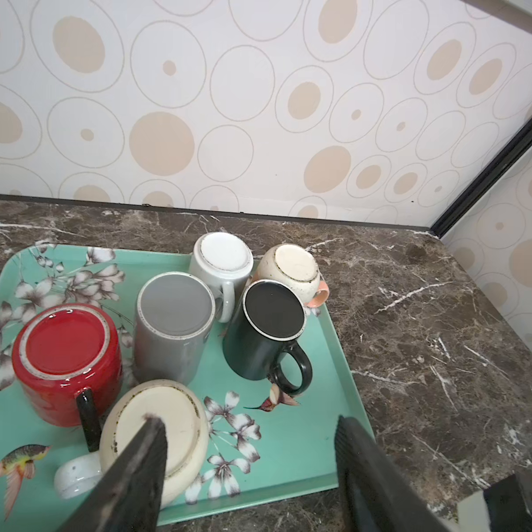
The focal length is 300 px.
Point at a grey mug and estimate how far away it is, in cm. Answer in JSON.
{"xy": [174, 326], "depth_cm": 27.5}
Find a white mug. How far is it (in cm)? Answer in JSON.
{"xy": [220, 263], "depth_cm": 38.6}
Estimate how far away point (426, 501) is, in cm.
36.1
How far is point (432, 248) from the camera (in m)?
0.74
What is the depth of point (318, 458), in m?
0.35
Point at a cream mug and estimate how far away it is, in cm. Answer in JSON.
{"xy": [179, 414], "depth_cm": 24.9}
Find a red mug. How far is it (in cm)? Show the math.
Location: (68, 360)
Opposite edges: (58, 306), (75, 426)
Apparent span = sqrt((75 - 58)**2 + (426 - 306)**2) = 121 px
Real span ~ 11.0 cm
Depth = focal length * real span / apparent span = 300 * 11.0 / 121 = 27.3 cm
